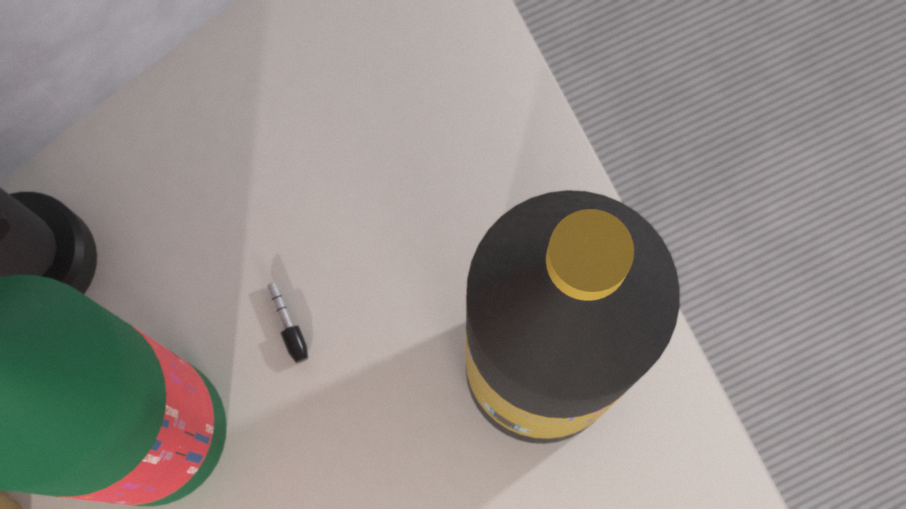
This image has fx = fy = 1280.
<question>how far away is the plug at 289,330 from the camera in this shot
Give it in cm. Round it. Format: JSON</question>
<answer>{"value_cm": 75}</answer>
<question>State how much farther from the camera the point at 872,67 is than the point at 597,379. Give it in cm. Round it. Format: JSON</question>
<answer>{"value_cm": 113}</answer>
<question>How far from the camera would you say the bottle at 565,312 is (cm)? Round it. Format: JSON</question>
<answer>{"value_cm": 48}</answer>
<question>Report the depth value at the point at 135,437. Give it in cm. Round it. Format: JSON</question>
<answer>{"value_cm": 56}</answer>
